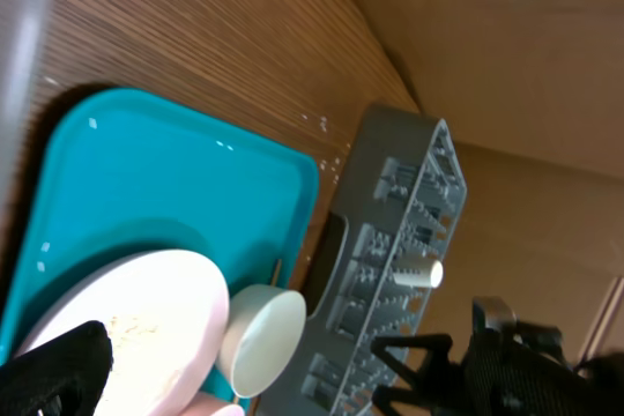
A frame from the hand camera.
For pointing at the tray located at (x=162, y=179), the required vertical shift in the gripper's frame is down.
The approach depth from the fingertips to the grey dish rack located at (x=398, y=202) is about 37 cm.
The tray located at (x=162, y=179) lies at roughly 28 cm from the camera.
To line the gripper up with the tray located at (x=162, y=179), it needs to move 9 cm to the left.
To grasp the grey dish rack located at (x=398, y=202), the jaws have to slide right.
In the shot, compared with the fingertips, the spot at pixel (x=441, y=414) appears lower.
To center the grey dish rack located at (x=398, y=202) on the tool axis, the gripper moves 14 cm to the right and 14 cm down.
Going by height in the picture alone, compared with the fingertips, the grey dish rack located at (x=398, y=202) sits higher.
